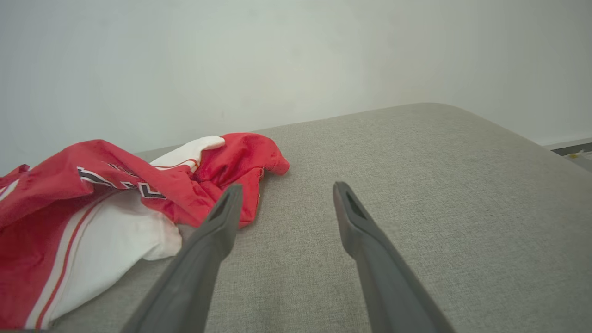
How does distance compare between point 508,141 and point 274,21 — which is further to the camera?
point 274,21

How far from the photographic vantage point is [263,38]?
503 millimetres

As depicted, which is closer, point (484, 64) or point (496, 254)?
point (496, 254)

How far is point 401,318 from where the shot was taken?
2.23 inches

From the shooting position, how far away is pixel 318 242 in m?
0.197

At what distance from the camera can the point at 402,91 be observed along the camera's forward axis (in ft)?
1.919

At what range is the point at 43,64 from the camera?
1.618ft

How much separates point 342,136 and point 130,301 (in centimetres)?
31.3

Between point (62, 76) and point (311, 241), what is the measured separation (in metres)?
0.702

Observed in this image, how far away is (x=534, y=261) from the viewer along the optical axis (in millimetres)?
157

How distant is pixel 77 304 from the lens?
0.568ft

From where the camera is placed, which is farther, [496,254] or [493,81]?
[493,81]

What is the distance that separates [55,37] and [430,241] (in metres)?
0.782

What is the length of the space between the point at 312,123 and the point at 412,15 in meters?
0.354

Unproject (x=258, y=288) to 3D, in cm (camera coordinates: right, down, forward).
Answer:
(-2.8, 9.4, 17.3)

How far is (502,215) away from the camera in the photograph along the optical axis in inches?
7.62

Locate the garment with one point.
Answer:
(115, 194)

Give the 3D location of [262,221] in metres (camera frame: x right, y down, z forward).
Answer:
(-0.032, 0.055, 0.223)
